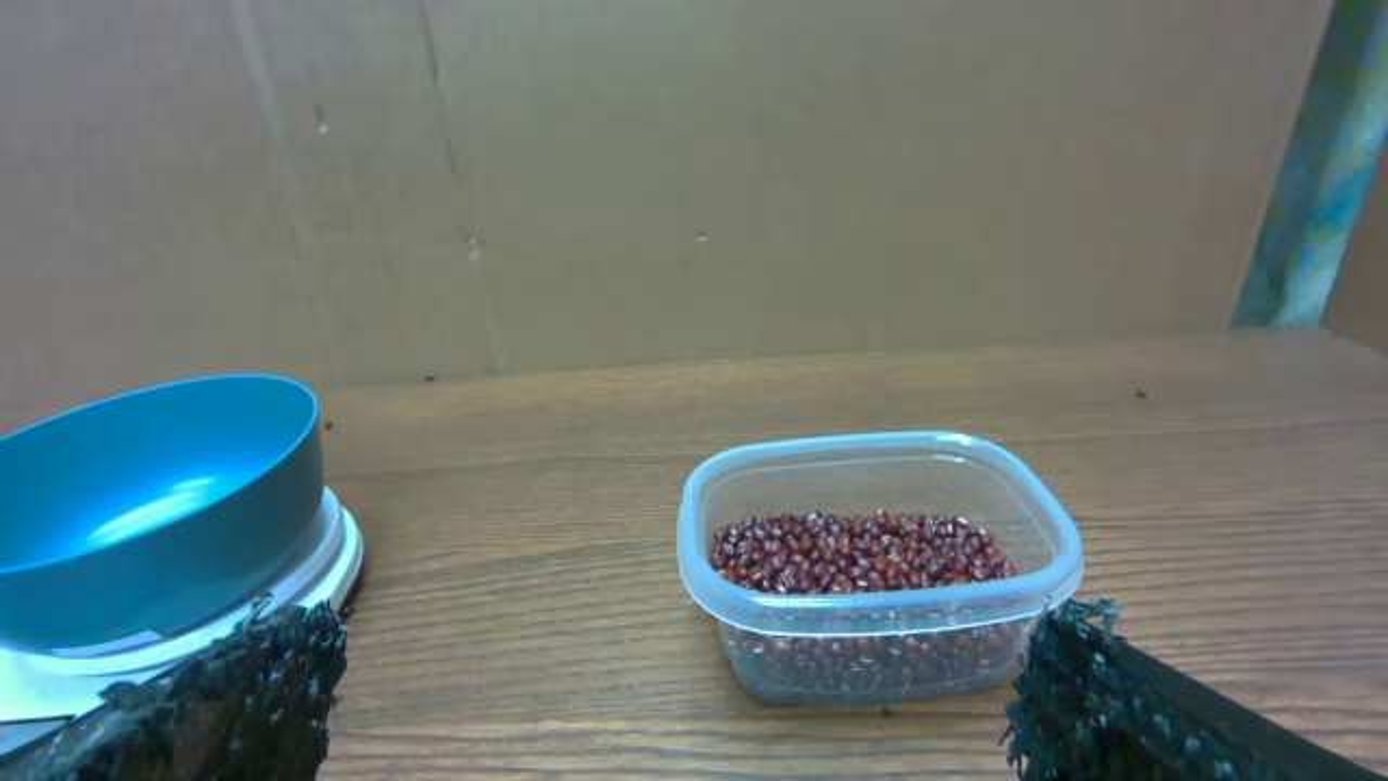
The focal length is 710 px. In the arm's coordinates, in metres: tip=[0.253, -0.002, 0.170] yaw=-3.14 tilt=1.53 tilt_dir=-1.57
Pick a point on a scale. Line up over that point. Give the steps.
Scale: at (50, 684)
Where the gripper would land: below the image
Error right in the image: about -0.291 m
Error up in the image: about 0.143 m
Image right, in the arm's axes = (cos(yaw), sin(yaw)) = (cos(-3.14), sin(-3.14)) = (-1.000, -0.002)
Image up, in the arm's axes = (-sin(yaw), cos(yaw)) = (0.002, -1.000)
Move = error right * image right + error up * image up = -0.291 * (-1.000, -0.002) + 0.143 * (0.002, -1.000) = (0.291, -0.142) m
Target = tip + move = (0.253, -0.002) + (0.291, -0.142) = (0.544, -0.144) m
Length of the move = sqrt(0.291^2 + (-0.142)^2) = 0.324 m
Lined up to begin with (within 0.02 m)? 0.324 >= 0.02, so no
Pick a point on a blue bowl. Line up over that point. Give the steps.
Blue bowl: at (161, 487)
Where the gripper would land: below the image
Error right in the image: about -0.309 m
Error up in the image: about 0.255 m
Image right, in the arm's axes = (cos(yaw), sin(yaw)) = (cos(-3.14), sin(-3.14)) = (-1.000, -0.002)
Image up, in the arm's axes = (-sin(yaw), cos(yaw)) = (0.002, -1.000)
Move = error right * image right + error up * image up = -0.309 * (-1.000, -0.002) + 0.255 * (0.002, -1.000) = (0.310, -0.254) m
Target = tip + move = (0.253, -0.002) + (0.310, -0.254) = (0.563, -0.256) m
Length of the move = sqrt(0.310^2 + (-0.254)^2) = 0.401 m
Lined up to begin with (within 0.02 m)? 0.401 >= 0.02, so no
